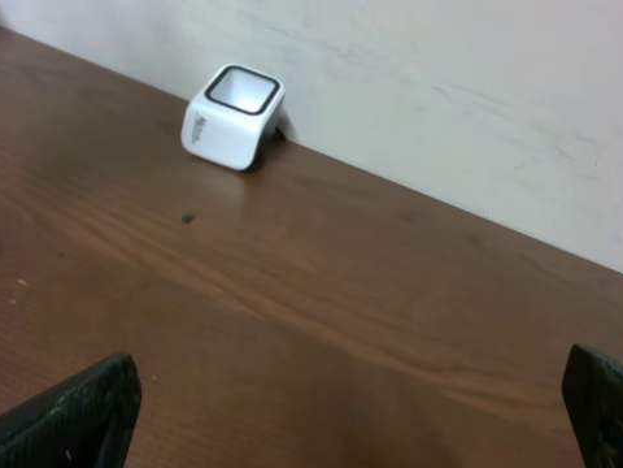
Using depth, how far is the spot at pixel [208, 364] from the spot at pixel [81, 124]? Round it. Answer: 35 cm
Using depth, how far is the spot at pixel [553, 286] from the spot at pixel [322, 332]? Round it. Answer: 33 cm
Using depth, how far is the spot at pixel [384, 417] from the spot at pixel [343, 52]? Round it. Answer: 44 cm
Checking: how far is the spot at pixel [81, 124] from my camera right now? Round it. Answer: 49 cm
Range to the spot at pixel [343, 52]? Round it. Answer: 54 cm
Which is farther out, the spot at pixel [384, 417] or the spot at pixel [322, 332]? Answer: the spot at pixel [322, 332]
